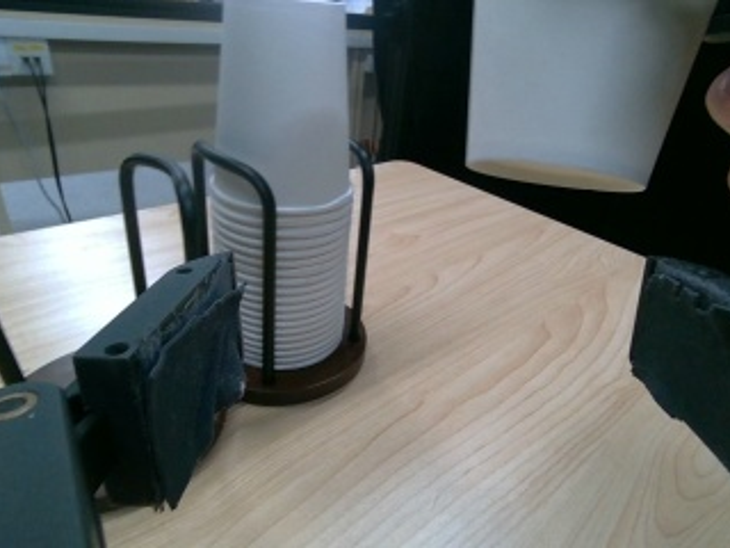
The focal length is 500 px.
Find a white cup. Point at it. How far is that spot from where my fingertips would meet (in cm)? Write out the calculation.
Where the fingertips would meet: pixel (432, 302), depth ≈ 11.2 cm
White cup: pixel (580, 62), depth ≈ 12.6 cm
Forward = object depth - fingertip depth = 12.6 - 11.2 = 1.4 cm
Right of the fingertips ≈ 3.9 cm
Down from the fingertips ≈ -6.1 cm
Distance = √(forward² + right² + down²) = √(1.4² + 3.9² + (-6.1)²) = 7.4 cm
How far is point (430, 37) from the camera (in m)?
1.360
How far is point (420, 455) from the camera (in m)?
0.254
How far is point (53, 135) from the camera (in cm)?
129.2
